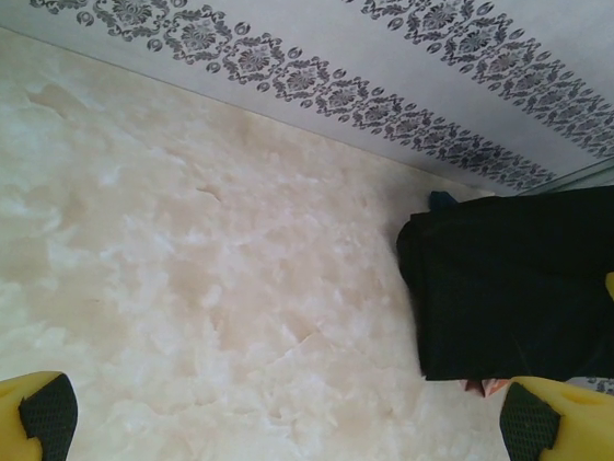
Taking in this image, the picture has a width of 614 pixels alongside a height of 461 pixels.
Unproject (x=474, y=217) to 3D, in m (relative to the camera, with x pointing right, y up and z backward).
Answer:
(0.202, 0.016, -0.532)

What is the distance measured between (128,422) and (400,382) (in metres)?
0.313

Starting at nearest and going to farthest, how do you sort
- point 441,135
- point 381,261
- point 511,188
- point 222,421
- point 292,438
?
point 222,421
point 292,438
point 381,261
point 441,135
point 511,188

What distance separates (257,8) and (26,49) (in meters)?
0.199

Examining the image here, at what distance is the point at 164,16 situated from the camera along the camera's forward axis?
0.362 metres

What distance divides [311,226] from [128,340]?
24.1 cm

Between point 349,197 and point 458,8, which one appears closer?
point 458,8

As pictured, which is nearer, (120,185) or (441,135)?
(120,185)

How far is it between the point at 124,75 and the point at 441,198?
0.476 metres

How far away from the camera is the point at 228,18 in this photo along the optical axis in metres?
0.373

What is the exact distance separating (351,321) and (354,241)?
0.101 meters

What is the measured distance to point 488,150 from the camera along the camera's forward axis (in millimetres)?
665

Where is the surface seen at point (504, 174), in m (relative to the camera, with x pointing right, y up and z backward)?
(0.336, 0.095, -0.754)

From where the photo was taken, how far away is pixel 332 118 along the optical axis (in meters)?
0.534

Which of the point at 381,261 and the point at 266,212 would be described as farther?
the point at 381,261

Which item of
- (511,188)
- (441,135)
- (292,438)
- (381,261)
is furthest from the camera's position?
(511,188)

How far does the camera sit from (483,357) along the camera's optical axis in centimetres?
53.0

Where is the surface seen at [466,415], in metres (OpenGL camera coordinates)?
(0.207, -0.241, -0.563)

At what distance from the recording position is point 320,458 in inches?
15.85

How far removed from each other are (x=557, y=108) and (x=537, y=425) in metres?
0.608

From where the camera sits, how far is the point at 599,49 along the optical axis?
18.94 inches

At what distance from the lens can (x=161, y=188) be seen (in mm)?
391

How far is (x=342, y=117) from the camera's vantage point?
0.535 metres
